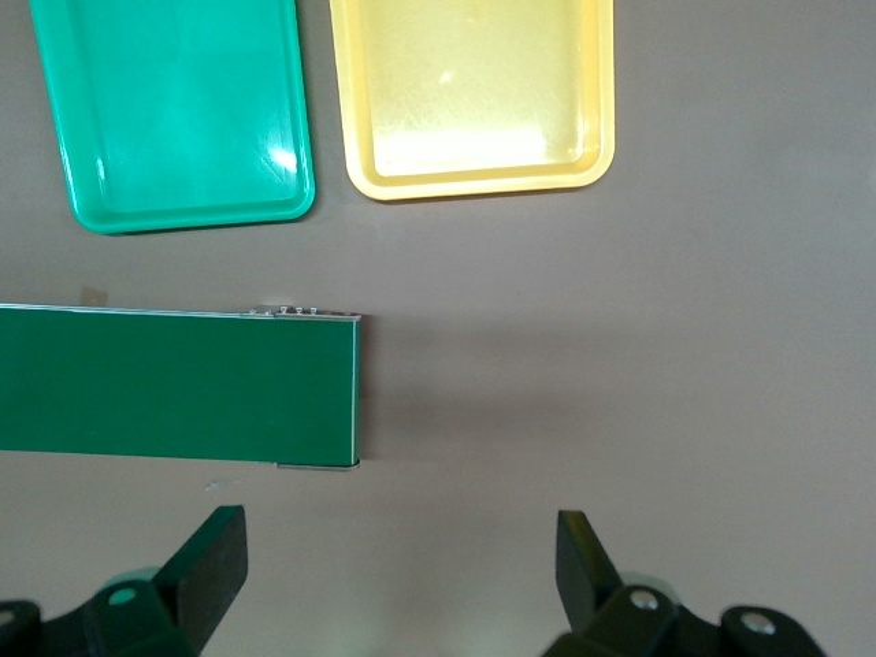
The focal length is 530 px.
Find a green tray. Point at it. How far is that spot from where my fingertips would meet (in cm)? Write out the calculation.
Where the fingertips would meet: pixel (406, 523), depth ~ 16.4 cm
Green tray: pixel (178, 95), depth ~ 53.6 cm
Ahead = object depth - fingertip depth = 53.6 - 16.4 = 37.2 cm
Right of the fingertips ~ -25.7 cm
Down from the fingertips ~ -30.0 cm
Straight-line distance = sqrt(ahead**2 + right**2 + down**2) = sqrt(37.2**2 + (-25.7)**2 + (-30.0)**2) = 54.3 cm
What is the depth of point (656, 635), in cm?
9.4
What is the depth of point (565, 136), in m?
0.537
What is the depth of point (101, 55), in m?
0.530
